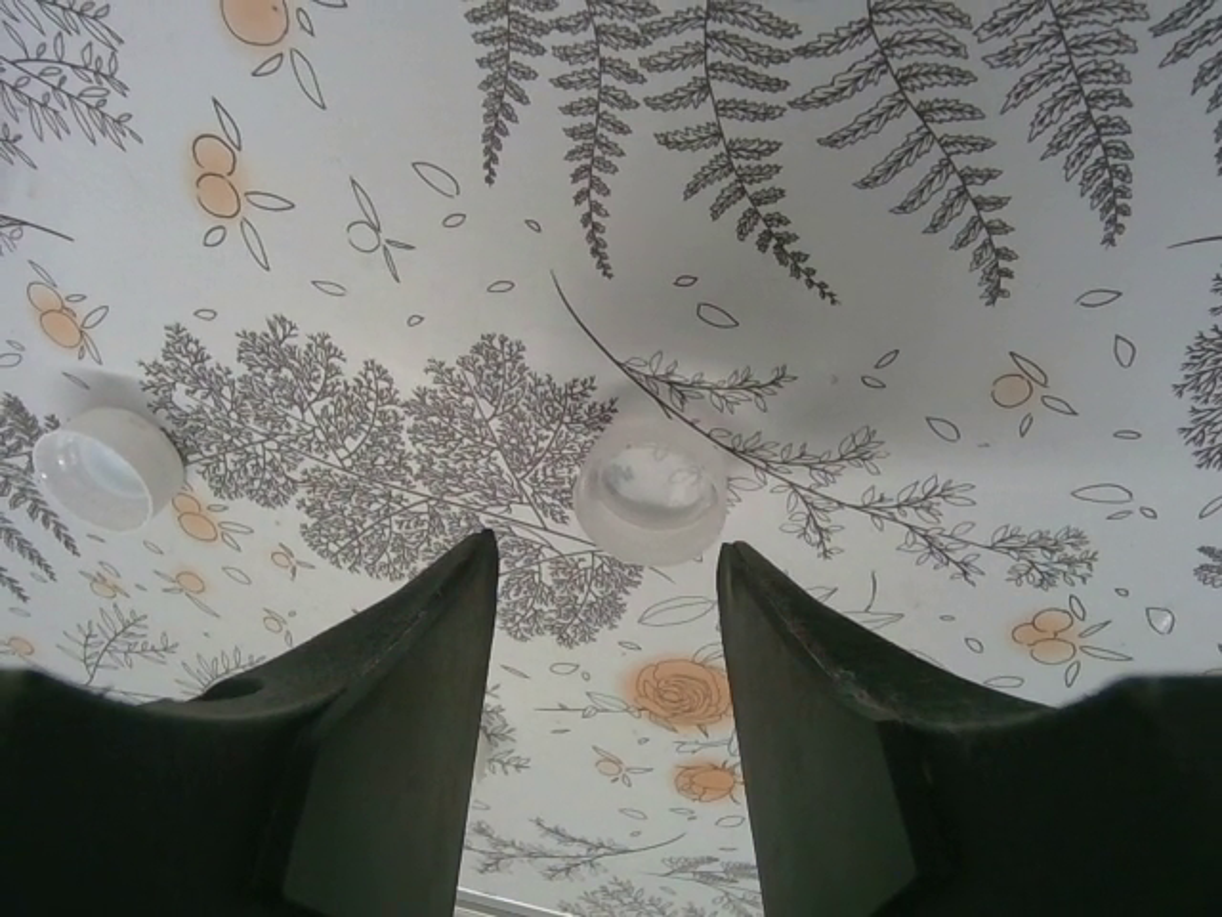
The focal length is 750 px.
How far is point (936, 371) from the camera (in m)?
0.145
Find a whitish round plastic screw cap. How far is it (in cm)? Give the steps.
Pixel: (652, 486)
Opposite edges: (575, 491), (724, 491)
Size in the image = 724 - 575 = 149 px
Physical size ≈ 3.5 cm
Depth = focal length × physical size / size in the image = 750 × 3.5 / 149 = 17.6 cm
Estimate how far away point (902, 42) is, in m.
0.118
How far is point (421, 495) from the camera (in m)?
0.186
